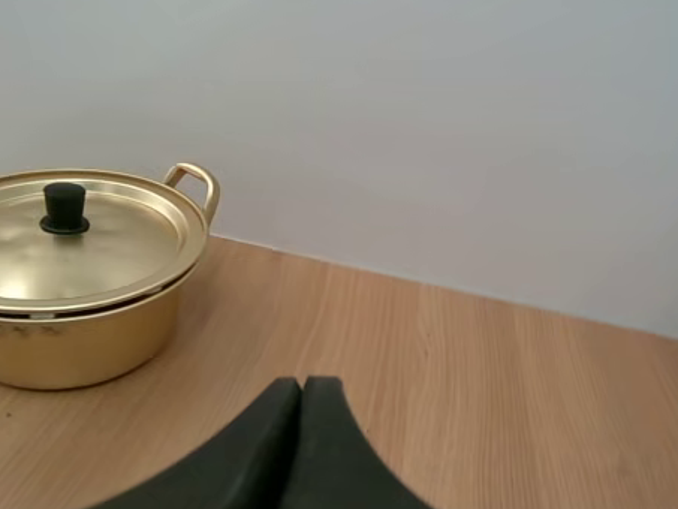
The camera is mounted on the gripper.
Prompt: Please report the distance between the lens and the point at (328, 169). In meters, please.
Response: 0.481 meters.

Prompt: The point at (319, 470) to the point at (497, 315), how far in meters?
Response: 0.437 meters.

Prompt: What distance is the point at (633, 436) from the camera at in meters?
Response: 0.389 meters.

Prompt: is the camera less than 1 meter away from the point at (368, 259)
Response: Yes.

